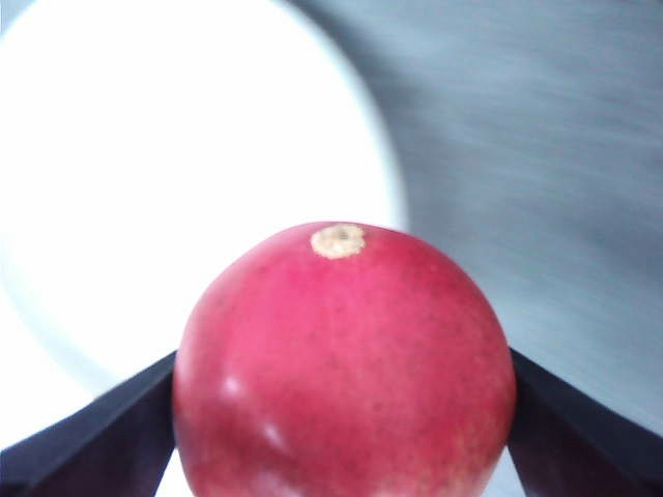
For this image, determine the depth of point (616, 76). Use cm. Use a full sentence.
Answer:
Point (616, 76) lies at roughly 17.1 centimetres from the camera.
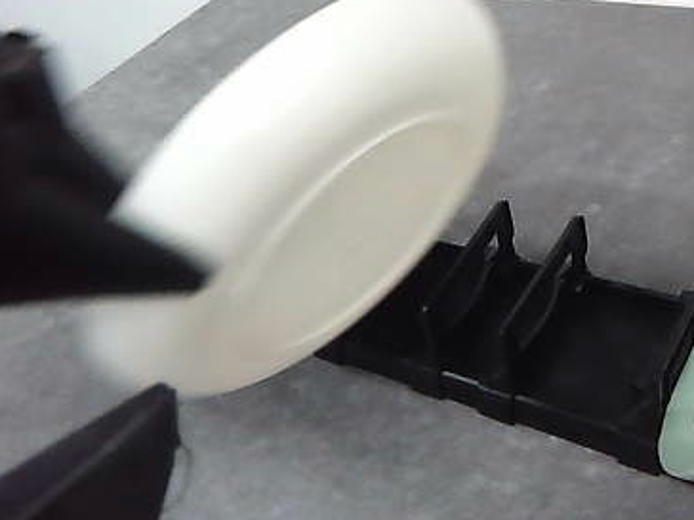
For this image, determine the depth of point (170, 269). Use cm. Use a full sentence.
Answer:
Point (170, 269) lies at roughly 28.9 centimetres from the camera.
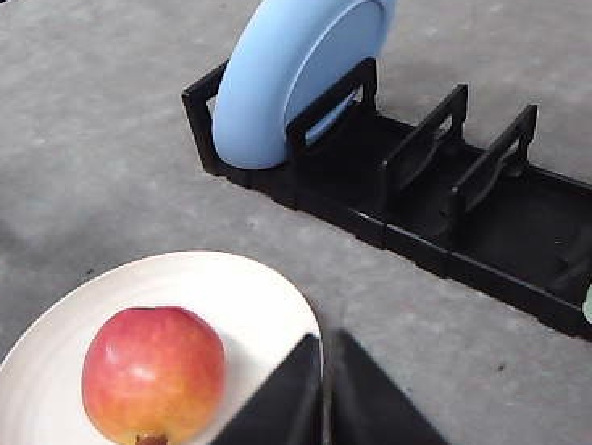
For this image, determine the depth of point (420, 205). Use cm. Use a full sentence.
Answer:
Point (420, 205) lies at roughly 53.0 centimetres from the camera.
